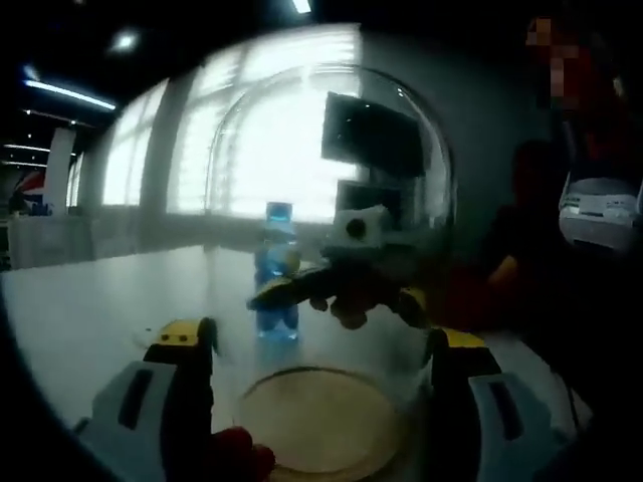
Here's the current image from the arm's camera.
depth to point (353, 366)	0.3 metres
farther of point (239, 80) and point (416, 77)	Point (239, 80)
camera-to-point (178, 90) distance	1.7 metres
closer to camera (point (192, 102) vs point (397, 385))	Point (397, 385)
point (200, 153) depth	1.6 metres
measured distance point (192, 102) to point (178, 90)	0.5 metres
